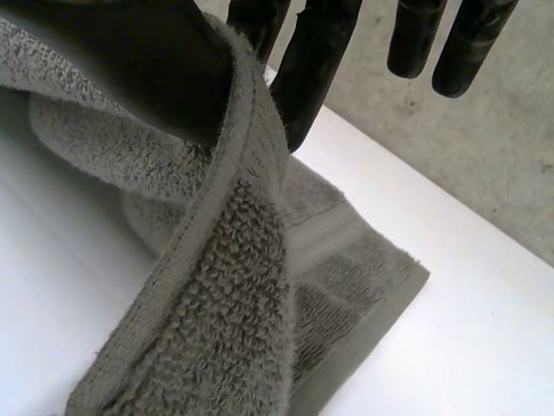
Next: the point at column 462, row 356 or the point at column 531, row 45, which is closer to the camera? Reply in plain English.

Of the point at column 462, row 356 and the point at column 531, row 45, the shallower in depth is the point at column 462, row 356.

How far is the point at column 472, row 140 from the point at column 531, row 347? Measure in cm. Reply in plain English.

The Euclidean distance from the point at column 472, row 140 to the point at column 531, row 347 measures 31.6 centimetres.

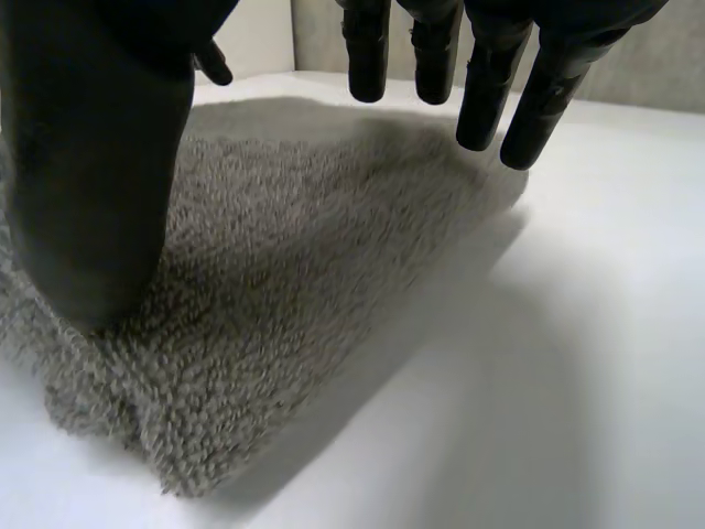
Next: the point at column 633, row 358 or the point at column 682, row 217, which is closer to the camera? Reply in plain English.

Of the point at column 633, row 358 and the point at column 682, row 217, the shallower in depth is the point at column 633, row 358.

How far is the point at column 692, row 140 from the point at column 563, row 182? Measure in cm. Reply in plain English.

The Euclidean distance from the point at column 692, row 140 to the point at column 563, row 182 measures 22.2 centimetres.

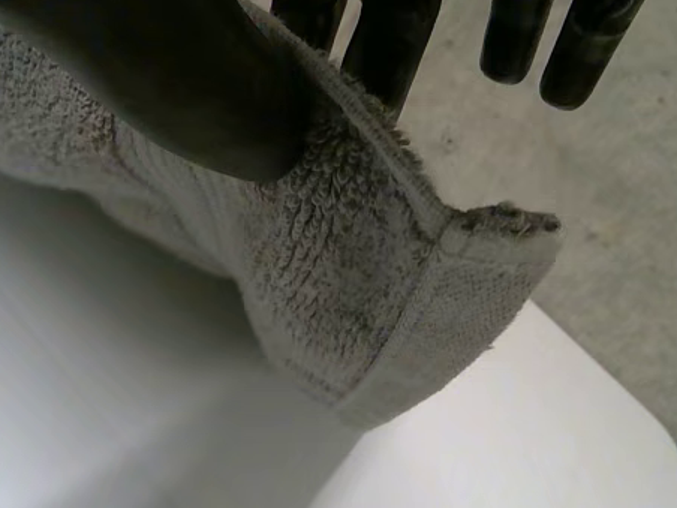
Next: the point at column 554, row 409 or the point at column 436, row 105, which is closer to the camera? Reply in plain English.

Of the point at column 554, row 409 and the point at column 436, row 105, the shallower in depth is the point at column 554, row 409.

How far is the point at column 634, row 111 from the point at column 483, row 417? Measure in cm. Reply in plain English.

The Euclidean distance from the point at column 634, row 111 to the point at column 483, row 417 measures 37.2 centimetres.

